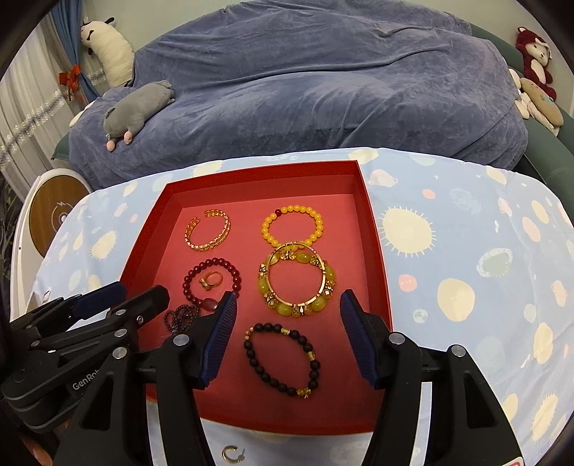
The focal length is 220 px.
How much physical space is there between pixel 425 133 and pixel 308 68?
0.588m

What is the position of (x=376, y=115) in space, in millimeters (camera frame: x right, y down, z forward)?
(281, -402, 591)

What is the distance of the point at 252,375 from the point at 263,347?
27 mm

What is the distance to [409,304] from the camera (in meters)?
0.172

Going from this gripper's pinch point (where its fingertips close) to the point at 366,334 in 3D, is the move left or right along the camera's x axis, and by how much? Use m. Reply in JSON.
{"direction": "right", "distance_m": 0.031}

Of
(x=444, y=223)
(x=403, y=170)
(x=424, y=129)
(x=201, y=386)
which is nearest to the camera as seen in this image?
(x=201, y=386)

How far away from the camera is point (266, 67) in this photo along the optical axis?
80.5cm

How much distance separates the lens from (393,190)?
0.252 meters

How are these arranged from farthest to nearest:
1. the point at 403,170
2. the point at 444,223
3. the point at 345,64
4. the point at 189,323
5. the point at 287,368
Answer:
the point at 345,64 → the point at 403,170 → the point at 444,223 → the point at 189,323 → the point at 287,368

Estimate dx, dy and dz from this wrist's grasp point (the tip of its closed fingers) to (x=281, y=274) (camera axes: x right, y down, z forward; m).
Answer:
(-0.008, -0.005, 0.082)

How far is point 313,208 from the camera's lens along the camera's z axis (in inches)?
9.89

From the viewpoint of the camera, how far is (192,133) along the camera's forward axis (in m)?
0.689

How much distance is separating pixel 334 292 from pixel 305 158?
0.211m

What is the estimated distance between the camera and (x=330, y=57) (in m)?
0.735

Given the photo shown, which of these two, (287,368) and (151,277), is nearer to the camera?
(287,368)

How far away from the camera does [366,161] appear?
0.946 feet

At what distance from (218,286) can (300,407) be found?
13.7cm

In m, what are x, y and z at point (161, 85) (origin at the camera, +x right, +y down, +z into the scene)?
(-0.677, -0.837, 0.828)

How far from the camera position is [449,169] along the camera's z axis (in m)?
0.265

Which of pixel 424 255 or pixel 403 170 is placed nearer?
pixel 424 255

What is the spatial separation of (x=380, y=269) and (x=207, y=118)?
78.3 cm

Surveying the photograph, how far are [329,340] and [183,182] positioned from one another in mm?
245

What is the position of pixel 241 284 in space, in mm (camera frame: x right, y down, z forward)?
(-46, 42, 211)

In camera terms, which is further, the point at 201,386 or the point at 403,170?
the point at 403,170

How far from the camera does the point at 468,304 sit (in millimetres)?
156

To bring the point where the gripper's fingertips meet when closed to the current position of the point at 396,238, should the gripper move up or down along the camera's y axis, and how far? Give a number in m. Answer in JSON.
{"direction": "up", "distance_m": 0.039}

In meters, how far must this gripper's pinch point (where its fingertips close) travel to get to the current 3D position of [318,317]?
0.064
